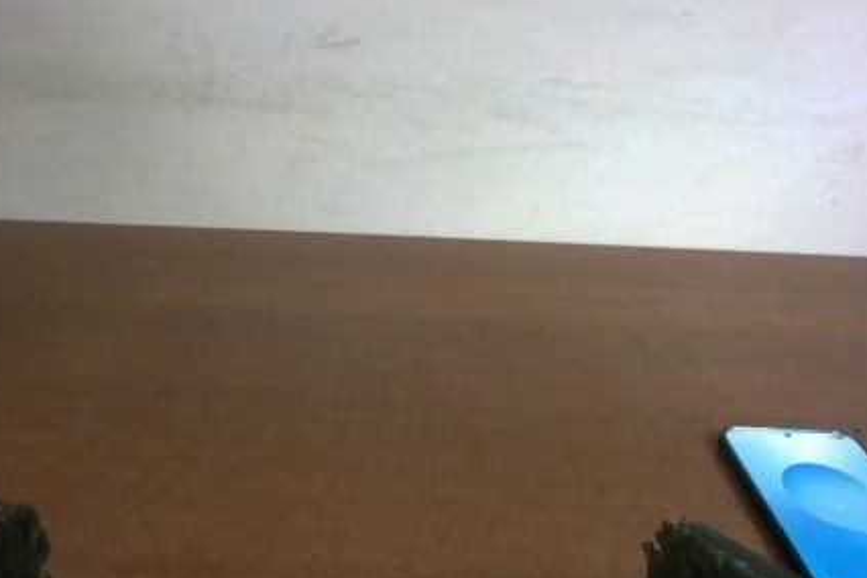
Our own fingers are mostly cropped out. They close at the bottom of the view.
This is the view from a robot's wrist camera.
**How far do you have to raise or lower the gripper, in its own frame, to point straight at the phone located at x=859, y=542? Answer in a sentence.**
Go 15.9 cm down.

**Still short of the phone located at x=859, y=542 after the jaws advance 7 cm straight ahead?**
Yep

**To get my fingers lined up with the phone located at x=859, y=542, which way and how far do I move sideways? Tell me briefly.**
About 23.6 cm to the right.

